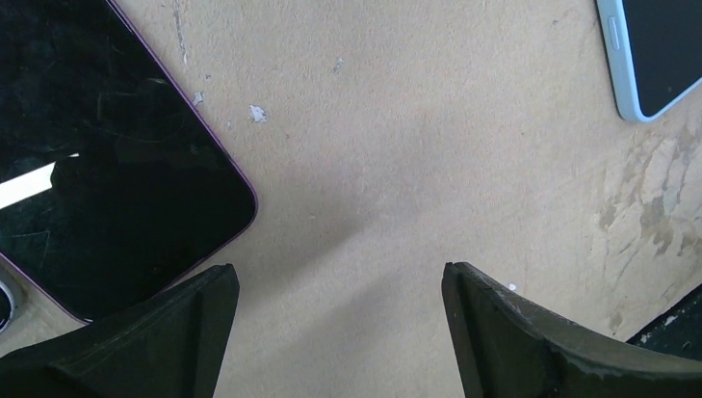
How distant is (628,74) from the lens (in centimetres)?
21.0

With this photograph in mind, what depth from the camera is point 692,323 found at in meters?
0.307

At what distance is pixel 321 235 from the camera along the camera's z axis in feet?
0.570

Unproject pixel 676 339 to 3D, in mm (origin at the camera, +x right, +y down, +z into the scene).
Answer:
(247, 107, 302)

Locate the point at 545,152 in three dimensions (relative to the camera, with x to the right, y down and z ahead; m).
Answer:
(0.102, -0.024, 0.214)

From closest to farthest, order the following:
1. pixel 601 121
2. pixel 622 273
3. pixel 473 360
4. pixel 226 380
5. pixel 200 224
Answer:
pixel 473 360 < pixel 200 224 < pixel 226 380 < pixel 601 121 < pixel 622 273

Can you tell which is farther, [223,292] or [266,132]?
[266,132]

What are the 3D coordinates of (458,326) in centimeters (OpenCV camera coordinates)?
(3.6, 4.2, 13.6)

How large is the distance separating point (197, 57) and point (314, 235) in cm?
7.9

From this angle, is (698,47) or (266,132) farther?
(698,47)

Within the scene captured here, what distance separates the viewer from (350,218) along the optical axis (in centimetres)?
17.7

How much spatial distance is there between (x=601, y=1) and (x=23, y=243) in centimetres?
26.1

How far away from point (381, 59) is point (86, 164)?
11.2cm

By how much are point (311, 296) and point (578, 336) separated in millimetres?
117

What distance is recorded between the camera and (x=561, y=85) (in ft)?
0.686

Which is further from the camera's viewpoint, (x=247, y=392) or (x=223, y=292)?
(x=247, y=392)

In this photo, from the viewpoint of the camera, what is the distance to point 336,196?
0.566 feet

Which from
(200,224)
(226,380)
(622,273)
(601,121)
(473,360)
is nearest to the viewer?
(473,360)

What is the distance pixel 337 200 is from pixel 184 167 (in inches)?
2.42

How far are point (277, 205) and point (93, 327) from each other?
0.271 feet

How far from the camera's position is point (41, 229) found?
127 mm

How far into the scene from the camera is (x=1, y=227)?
12.2 cm

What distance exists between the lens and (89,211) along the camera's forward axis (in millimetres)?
131
